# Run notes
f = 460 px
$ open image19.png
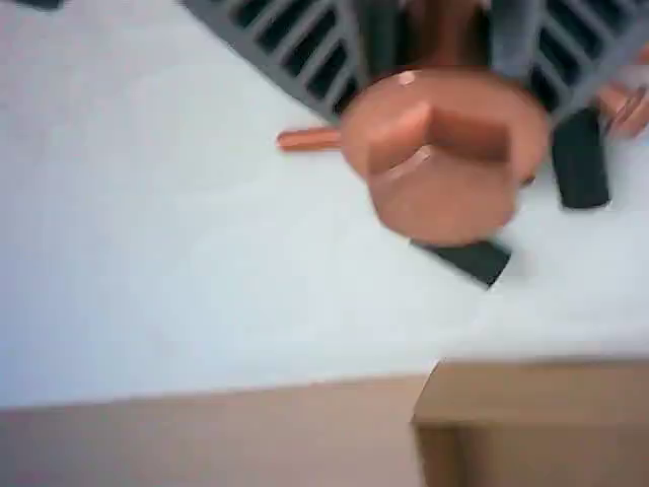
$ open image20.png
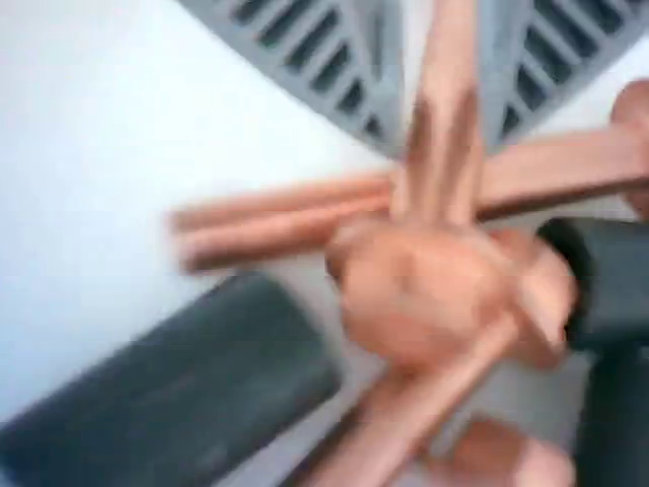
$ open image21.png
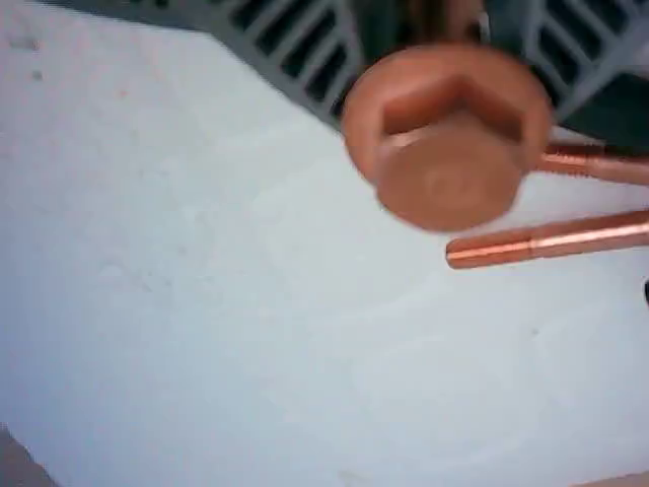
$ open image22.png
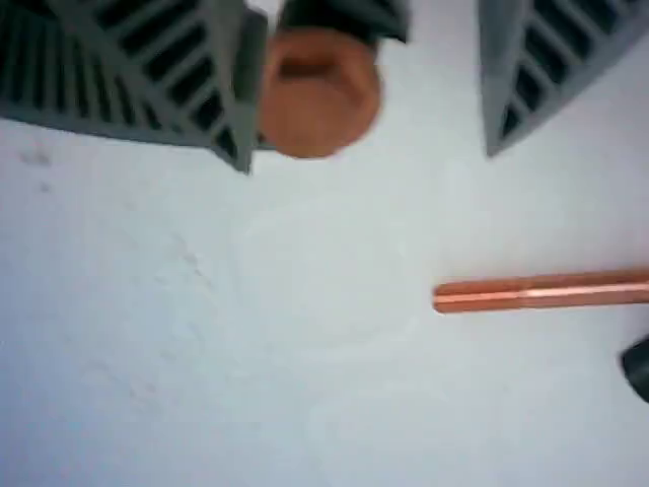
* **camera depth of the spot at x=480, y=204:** 22.4 centimeters
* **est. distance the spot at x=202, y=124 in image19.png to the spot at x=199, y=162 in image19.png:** 3.2 centimeters
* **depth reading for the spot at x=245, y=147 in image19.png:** 38.3 centimeters
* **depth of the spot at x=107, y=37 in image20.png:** 15.0 centimeters
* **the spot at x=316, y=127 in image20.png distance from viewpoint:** 14.0 centimeters
